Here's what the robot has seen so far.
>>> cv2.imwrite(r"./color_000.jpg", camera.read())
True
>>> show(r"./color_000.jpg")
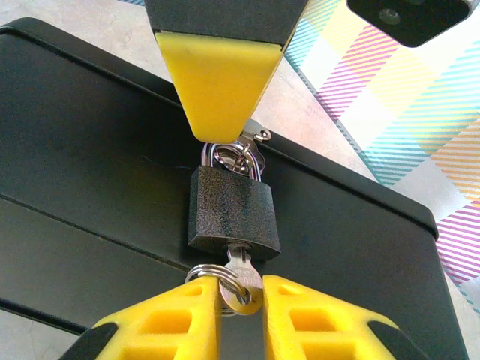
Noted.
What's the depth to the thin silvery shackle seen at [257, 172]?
0.125m

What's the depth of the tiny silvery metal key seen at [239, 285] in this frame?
0.090m

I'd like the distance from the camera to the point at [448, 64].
0.433m

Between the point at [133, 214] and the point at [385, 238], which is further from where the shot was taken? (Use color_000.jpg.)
The point at [385, 238]

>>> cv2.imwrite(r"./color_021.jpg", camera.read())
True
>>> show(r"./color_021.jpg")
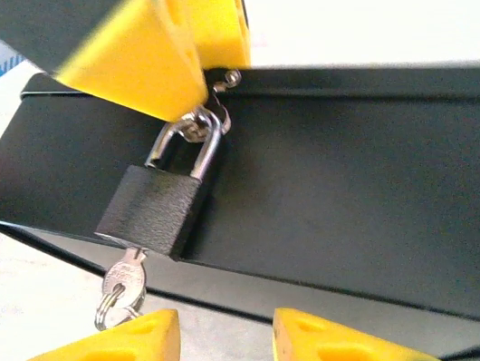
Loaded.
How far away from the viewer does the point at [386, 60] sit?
0.378m

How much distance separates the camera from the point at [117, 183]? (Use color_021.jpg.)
0.142m

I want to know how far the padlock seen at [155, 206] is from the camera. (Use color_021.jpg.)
0.117m

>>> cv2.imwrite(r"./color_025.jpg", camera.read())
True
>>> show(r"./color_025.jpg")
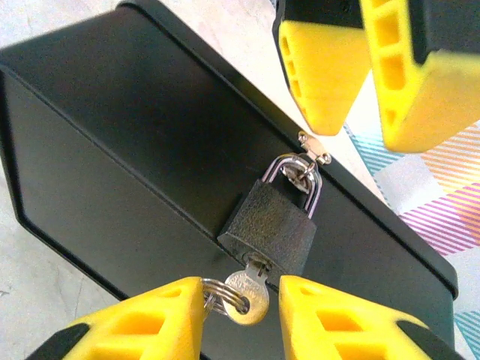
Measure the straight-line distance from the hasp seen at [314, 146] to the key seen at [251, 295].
0.085m

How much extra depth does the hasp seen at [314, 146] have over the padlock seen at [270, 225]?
0.038m

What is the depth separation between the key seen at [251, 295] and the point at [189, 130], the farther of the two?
0.024m

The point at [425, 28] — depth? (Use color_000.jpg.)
0.130m

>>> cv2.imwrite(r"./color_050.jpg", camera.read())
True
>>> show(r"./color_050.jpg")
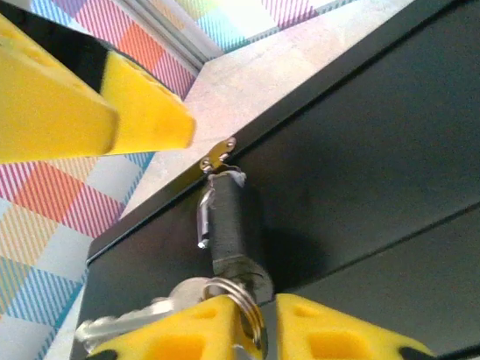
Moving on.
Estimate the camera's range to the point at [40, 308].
0.636m

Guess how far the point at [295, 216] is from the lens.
0.119m

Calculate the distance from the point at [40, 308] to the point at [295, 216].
0.682m

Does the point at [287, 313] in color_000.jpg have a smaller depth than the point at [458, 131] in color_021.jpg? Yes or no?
Yes

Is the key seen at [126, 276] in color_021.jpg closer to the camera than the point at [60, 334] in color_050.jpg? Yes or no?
Yes

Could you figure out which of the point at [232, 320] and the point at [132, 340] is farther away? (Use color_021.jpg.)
The point at [232, 320]

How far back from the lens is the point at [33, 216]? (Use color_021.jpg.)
0.144m

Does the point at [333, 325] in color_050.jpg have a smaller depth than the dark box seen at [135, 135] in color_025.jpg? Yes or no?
Yes

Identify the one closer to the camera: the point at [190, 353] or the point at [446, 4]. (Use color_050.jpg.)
The point at [190, 353]

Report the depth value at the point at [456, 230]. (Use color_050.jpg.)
0.089m

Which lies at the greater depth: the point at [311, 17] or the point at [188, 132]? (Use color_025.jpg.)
The point at [311, 17]

